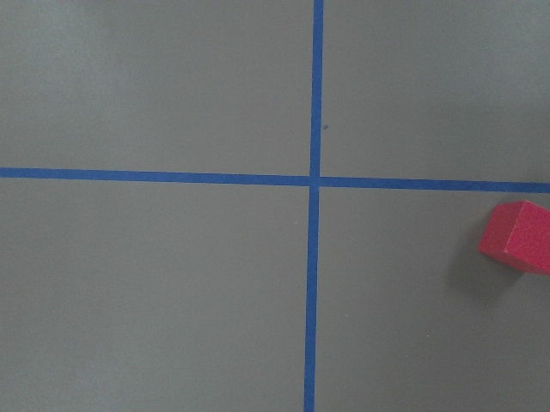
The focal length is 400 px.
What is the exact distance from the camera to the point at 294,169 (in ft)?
1.294

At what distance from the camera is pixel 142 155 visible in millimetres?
399

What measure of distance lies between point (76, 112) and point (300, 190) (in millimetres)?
240

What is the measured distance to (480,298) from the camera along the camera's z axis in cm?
38.2

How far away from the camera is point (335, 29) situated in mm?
402

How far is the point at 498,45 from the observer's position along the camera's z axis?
15.59 inches

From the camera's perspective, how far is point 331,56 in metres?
0.400

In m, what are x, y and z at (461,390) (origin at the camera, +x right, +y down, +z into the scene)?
(0.176, 0.173, 0.377)

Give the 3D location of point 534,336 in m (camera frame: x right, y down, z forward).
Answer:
(0.247, 0.123, 0.378)

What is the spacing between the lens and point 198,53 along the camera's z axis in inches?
15.92

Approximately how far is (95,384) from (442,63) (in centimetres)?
46.5

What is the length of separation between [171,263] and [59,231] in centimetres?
11.7

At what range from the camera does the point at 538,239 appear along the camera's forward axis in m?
0.335

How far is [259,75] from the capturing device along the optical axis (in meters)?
0.401

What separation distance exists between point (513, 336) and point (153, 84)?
430 mm

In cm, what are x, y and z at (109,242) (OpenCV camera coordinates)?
(-16.4, 3.5, 39.5)

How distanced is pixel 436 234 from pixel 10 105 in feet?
1.467
